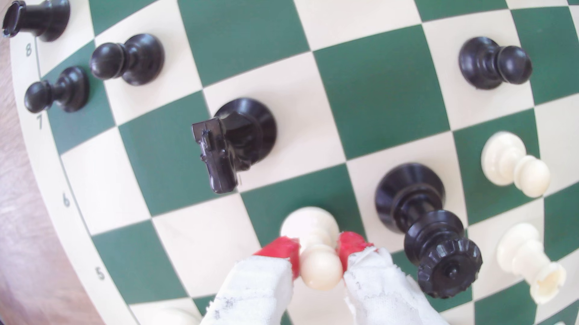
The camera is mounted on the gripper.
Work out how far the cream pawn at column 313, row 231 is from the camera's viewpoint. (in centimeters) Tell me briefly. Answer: Roughly 11.2 cm from the viewpoint.
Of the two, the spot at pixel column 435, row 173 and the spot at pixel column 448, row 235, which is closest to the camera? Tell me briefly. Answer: The spot at pixel column 448, row 235.
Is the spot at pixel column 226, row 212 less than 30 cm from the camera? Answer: yes
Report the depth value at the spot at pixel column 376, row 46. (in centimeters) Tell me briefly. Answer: Estimated at 11.0 cm.
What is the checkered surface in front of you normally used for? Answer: Playing chess
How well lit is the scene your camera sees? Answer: The scene is brightly lit, so the pieces and squares are easy to make out.
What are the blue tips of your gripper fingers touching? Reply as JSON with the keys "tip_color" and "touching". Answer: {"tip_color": "red, not blue", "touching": "a white chess piece"}
